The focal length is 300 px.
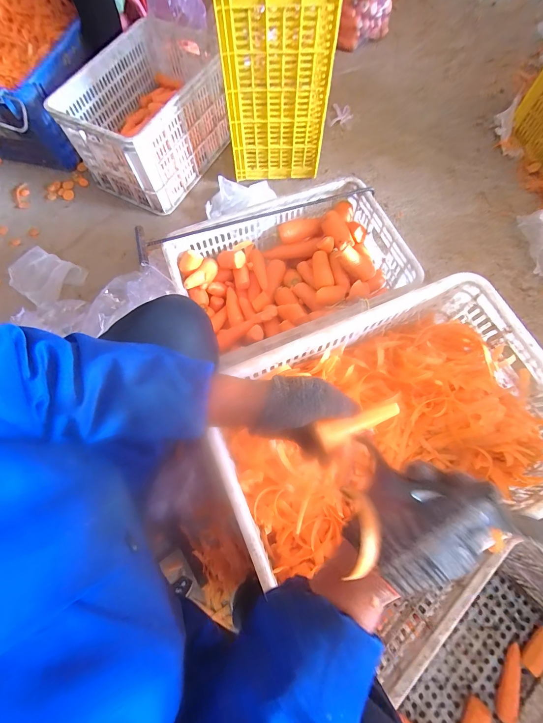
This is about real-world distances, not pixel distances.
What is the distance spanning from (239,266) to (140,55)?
0.930m

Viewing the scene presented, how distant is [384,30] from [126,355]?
76.52 inches

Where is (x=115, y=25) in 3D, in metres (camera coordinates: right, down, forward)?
(-0.644, -1.388, 1.246)

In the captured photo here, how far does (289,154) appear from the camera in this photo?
1042 mm

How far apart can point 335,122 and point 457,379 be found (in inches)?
46.88

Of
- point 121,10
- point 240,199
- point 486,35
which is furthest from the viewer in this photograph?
point 486,35

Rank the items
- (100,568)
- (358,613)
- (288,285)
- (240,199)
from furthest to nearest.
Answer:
(240,199) > (288,285) > (358,613) > (100,568)

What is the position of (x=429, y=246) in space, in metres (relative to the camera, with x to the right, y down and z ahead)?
(0.543, -0.396, 1.041)

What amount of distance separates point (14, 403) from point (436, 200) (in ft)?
4.341

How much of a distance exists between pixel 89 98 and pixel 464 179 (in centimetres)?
134.3

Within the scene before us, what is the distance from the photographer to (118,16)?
1205mm

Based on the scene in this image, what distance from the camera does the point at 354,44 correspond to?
4.343ft

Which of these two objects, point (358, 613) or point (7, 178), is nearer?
point (358, 613)

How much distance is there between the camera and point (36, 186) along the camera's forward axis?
45.87 inches

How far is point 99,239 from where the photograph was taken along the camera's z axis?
111.2 cm

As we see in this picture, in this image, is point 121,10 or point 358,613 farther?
point 121,10

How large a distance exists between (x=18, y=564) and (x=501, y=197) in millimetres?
1531

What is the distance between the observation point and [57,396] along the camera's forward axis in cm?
30.2

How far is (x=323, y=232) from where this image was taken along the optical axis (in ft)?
2.690

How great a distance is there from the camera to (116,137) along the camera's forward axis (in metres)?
0.868

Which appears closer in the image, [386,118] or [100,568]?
[100,568]

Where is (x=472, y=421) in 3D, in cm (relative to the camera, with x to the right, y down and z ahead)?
(39.1, 11.6, 58.6)

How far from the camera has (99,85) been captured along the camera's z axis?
1.010 m
